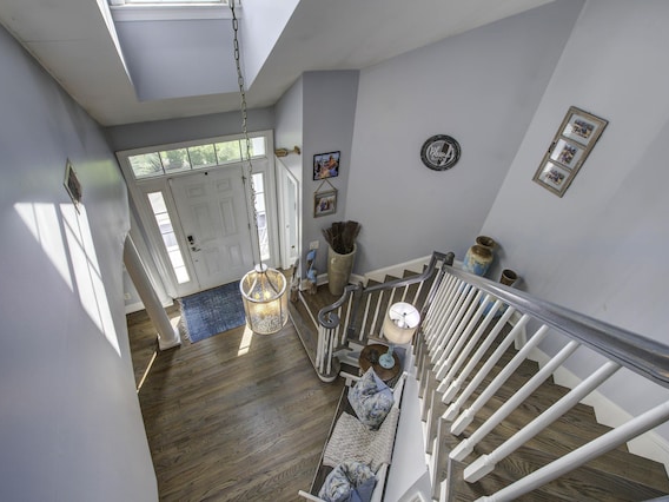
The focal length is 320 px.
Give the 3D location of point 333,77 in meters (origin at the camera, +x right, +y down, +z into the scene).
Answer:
(-0.01, -1.76, 3.22)

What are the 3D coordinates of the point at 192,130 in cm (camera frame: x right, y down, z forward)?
(-168, -143, 376)

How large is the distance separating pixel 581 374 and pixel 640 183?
1455 millimetres

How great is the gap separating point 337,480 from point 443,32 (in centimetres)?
397

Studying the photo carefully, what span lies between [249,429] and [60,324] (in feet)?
8.77

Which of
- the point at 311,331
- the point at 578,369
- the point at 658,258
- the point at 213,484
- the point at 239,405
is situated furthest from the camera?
the point at 311,331

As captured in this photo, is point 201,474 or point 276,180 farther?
point 276,180

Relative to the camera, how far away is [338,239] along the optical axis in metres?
4.27

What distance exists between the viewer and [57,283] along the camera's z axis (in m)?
1.32

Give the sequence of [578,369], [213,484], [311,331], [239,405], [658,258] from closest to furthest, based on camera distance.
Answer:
1. [658,258]
2. [578,369]
3. [213,484]
4. [239,405]
5. [311,331]

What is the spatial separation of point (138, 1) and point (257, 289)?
7.71 ft

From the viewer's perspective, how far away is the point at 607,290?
238 centimetres

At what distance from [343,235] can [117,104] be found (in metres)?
2.71

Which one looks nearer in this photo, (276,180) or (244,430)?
(244,430)

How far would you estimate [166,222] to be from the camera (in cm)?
426

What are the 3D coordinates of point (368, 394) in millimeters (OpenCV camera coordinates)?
(330, 1415, 3157)

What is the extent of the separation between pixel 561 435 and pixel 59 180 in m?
2.87

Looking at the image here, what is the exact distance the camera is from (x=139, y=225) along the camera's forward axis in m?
4.06

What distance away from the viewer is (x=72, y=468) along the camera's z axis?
1.18 m

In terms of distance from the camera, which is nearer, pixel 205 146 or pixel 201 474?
pixel 201 474

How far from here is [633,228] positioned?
2239mm

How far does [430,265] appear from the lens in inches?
119

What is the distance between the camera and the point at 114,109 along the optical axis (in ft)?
9.28
